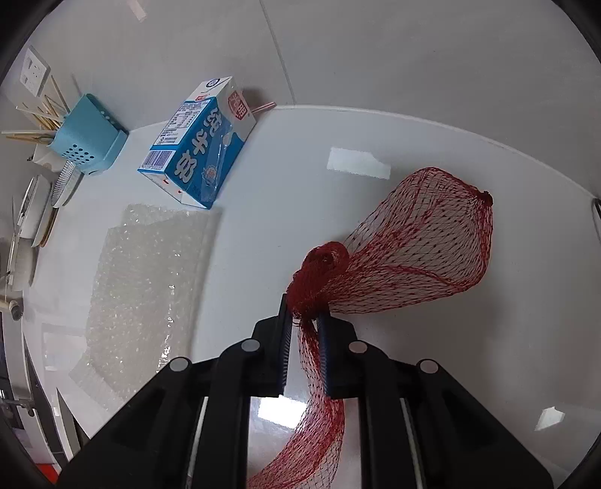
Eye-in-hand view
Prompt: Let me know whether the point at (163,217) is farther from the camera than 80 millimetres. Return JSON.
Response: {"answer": true}

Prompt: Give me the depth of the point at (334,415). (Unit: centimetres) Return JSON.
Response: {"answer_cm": 11.6}

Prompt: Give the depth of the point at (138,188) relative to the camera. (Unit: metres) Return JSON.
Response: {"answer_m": 0.230}

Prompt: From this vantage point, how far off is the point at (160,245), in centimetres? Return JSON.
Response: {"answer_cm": 19.3}

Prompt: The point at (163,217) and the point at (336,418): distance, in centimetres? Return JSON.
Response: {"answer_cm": 22.9}

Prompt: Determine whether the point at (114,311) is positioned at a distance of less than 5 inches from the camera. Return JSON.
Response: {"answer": false}

